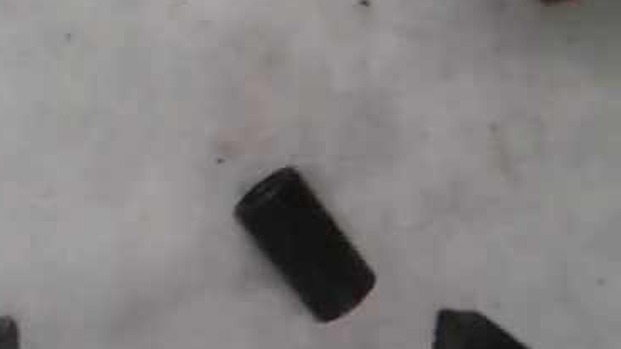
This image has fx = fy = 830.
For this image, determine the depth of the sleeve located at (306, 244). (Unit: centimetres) The depth is 18.8 centimetres.
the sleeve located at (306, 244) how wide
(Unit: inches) It's about 0.7 inches across.
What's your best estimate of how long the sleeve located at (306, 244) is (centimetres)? It comes to about 3.7 centimetres.
